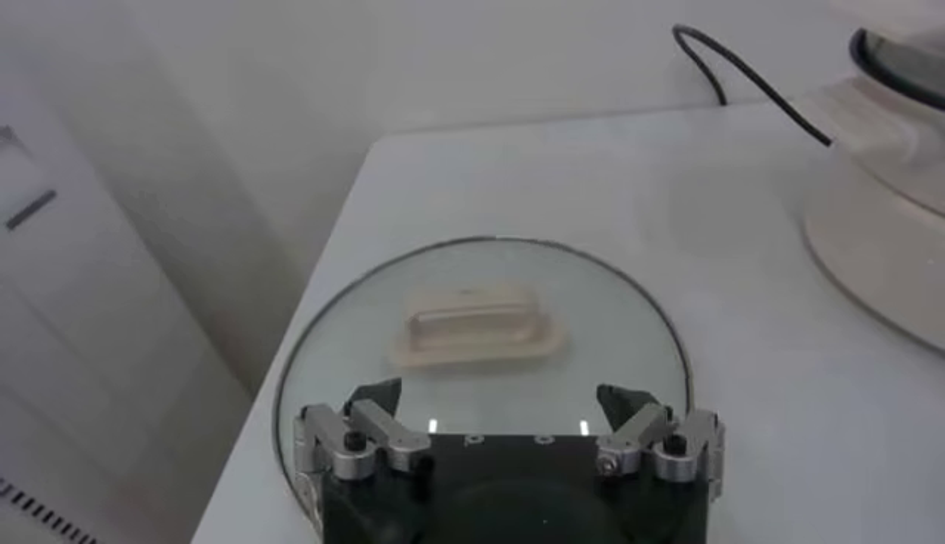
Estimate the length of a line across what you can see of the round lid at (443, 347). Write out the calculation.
Physical span ≈ 27.7 cm
Opposite edges: (287, 367), (666, 319)
Span in pixels = √((666 − 287)² + (367 − 319)²) = 382 px
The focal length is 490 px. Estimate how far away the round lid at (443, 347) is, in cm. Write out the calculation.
Depth = focal length × physical span / span in pixels = 490 × 27.7 / 382 = 35.5 cm
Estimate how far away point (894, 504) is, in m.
0.246
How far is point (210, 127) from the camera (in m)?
0.659
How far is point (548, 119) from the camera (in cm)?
64.2
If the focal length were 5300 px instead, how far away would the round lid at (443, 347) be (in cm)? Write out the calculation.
Depth = focal length × physical span / span in pixels = 5300 × 27.7 / 382 = 384.3 cm
